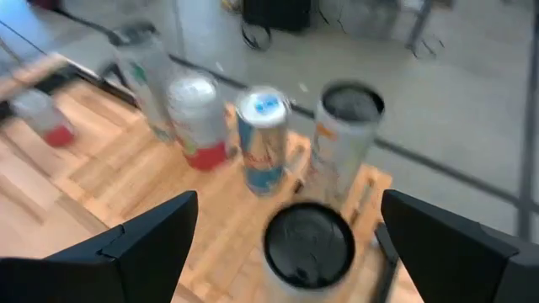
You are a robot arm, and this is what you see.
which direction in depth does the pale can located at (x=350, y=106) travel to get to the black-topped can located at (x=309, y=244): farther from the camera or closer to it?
Closer
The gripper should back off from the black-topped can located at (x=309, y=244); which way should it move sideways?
Left
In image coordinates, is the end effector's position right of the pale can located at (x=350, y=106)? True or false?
False
